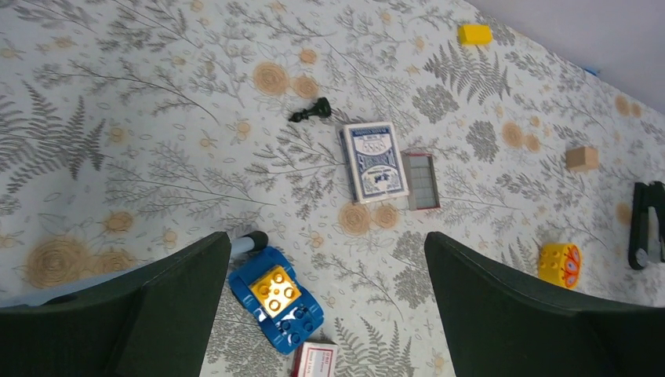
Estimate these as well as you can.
Determine whether the spot at <310, 181> or the toy car at <276, 299> is closer to the camera. -> the toy car at <276, 299>
How far is the spot at <125, 152> from me, looking through this camera, in cm? -> ~31.3 cm
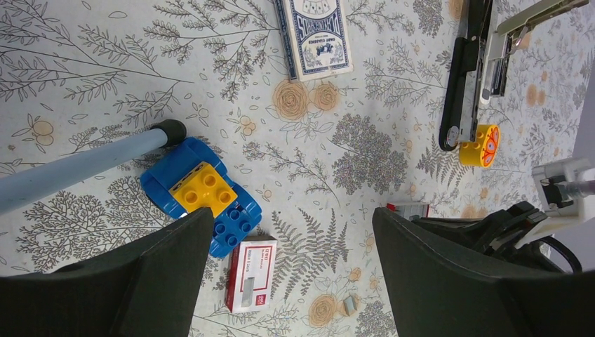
Determine whether the blue card box at <316, 31> or the light-blue pole at <84, 165> is closer to the camera. -> the light-blue pole
How far is the closed red-white staple box at <249, 276> from me, looking through this camera, in cm? -> ~27.4 cm
